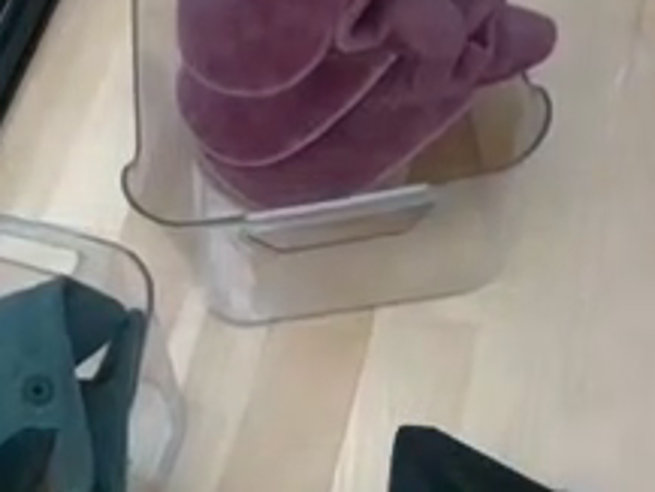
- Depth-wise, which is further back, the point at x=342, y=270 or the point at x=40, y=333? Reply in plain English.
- Given the point at x=342, y=270 and the point at x=40, y=333, the farther one from the lens is the point at x=342, y=270.
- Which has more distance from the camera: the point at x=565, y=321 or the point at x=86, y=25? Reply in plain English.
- Comparing how far the point at x=86, y=25 and the point at x=565, y=321 are from the camera, the farther is the point at x=86, y=25.
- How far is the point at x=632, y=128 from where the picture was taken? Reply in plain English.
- The point at x=632, y=128 is at a depth of 0.519 metres.
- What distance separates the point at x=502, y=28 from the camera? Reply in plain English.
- The range from the camera to the point at x=502, y=28 is 0.418 metres.
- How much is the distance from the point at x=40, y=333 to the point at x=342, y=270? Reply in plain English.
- Straight-line distance, the point at x=40, y=333 to the point at x=342, y=270: 0.213 metres.
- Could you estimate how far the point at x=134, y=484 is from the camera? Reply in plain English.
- The point at x=134, y=484 is at a depth of 0.443 metres.
